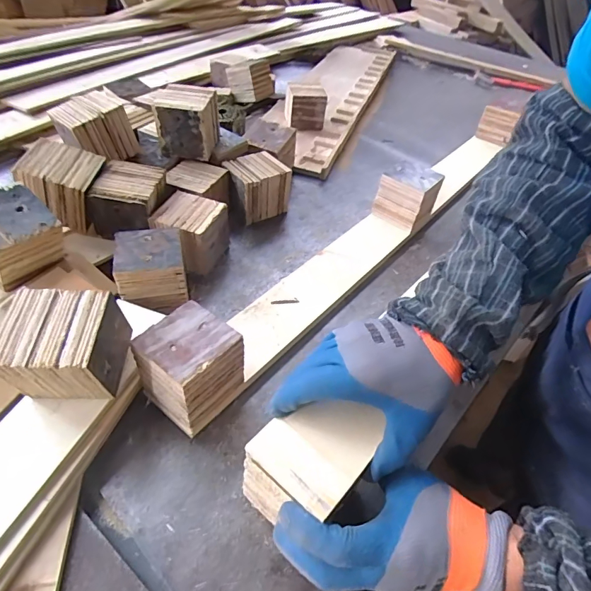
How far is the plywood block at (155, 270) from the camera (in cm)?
55.0
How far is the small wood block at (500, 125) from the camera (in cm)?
98.2
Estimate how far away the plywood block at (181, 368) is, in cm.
44.1
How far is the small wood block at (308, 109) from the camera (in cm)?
96.8
